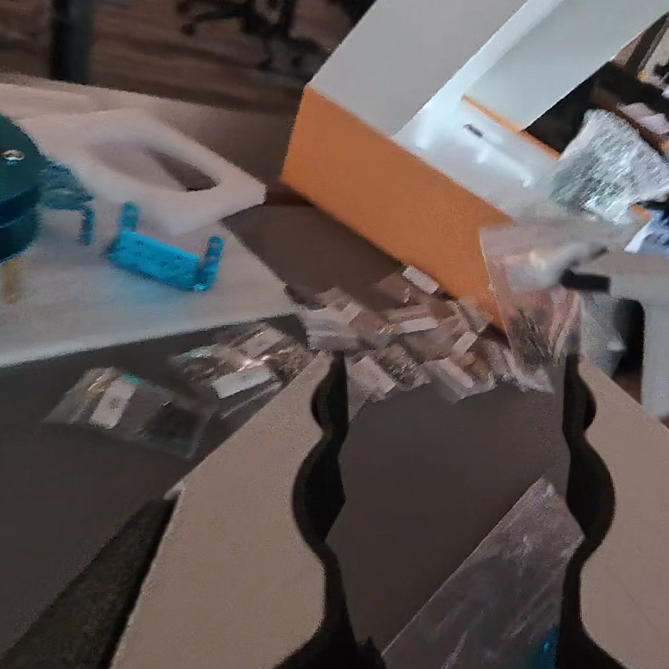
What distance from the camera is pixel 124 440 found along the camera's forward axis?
300 millimetres

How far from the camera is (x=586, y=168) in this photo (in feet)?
2.200

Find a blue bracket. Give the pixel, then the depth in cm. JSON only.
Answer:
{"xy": [165, 251], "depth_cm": 39.0}

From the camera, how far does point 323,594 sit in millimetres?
74

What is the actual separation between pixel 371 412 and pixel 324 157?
273mm

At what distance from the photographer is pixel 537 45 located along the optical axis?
28.84 inches

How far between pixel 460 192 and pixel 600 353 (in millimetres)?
290

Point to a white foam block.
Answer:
(161, 172)

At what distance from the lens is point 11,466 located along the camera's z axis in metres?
0.273

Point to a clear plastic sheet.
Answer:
(485, 615)

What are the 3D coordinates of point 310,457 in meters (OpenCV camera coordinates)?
(-0.003, 0.021, 0.101)

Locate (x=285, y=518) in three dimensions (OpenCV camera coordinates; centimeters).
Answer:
(-0.6, 2.7, 8.8)

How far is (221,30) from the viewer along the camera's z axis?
375.4cm

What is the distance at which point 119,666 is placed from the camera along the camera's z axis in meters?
0.070

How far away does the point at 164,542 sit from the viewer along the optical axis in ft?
0.287
